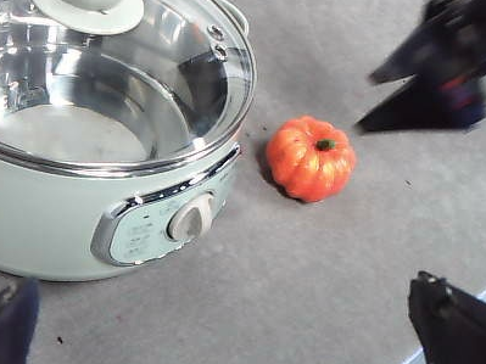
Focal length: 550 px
Pushing the orange pumpkin over toward the lid: right or left, camera view? Answer: Left.
From the camera's view, the lid is on which side of the orange pumpkin: left or right? Answer: Left.
Which side edge of the image is the pot at x=62, y=85 not close to, right or left? Answer: Right.
